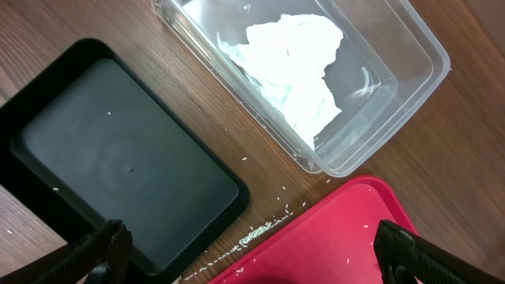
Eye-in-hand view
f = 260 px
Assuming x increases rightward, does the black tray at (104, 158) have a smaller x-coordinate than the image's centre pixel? yes
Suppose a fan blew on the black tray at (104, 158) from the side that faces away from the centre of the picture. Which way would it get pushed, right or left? right
